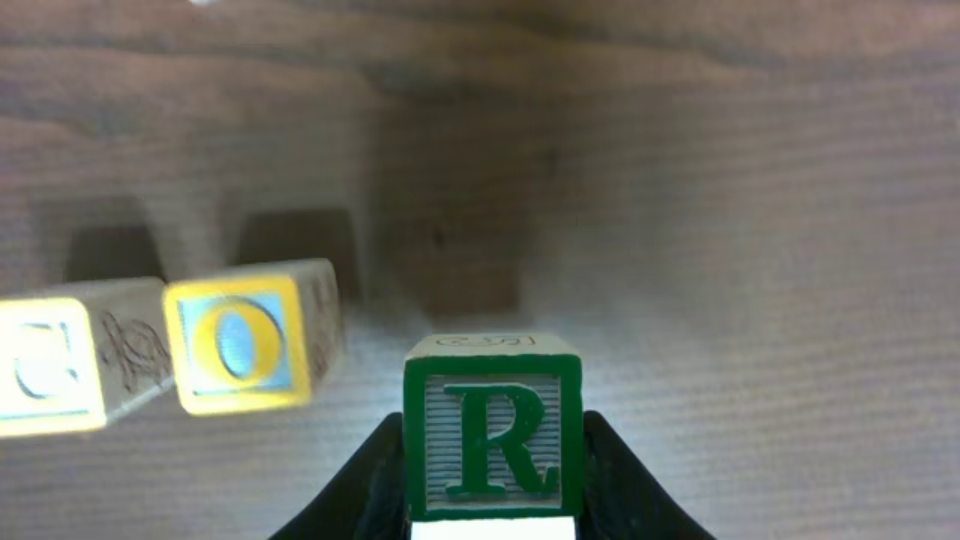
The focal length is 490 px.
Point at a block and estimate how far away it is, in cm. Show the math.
Pixel: (491, 384)
Endpoints: (404, 427), (581, 427)
Apparent size = 581 − 404 = 177 px
Physical size ≈ 2.9 cm
Distance from the camera = focal length × physical size / apparent size = 490 × 2.9 / 177 = 8.0 cm
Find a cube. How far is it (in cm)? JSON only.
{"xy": [84, 354], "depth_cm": 10.5}
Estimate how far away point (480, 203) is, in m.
0.14
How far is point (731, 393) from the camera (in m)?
0.14
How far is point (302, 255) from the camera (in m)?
0.14
